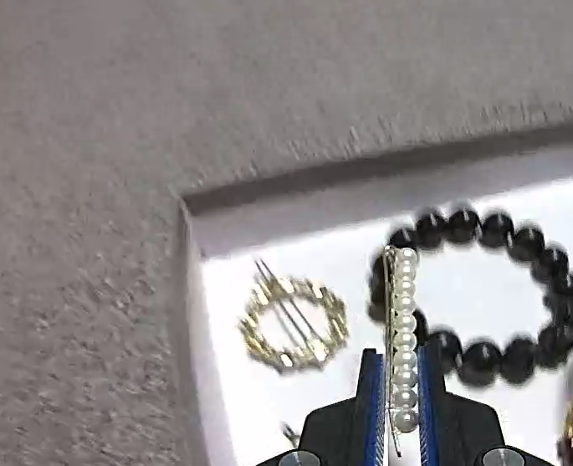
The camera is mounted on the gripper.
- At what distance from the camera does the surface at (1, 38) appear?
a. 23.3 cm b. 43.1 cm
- b
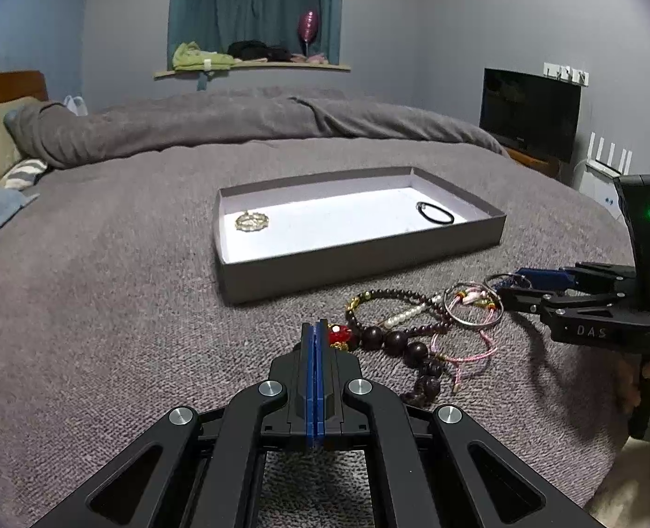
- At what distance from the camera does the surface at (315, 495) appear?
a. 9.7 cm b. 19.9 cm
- a
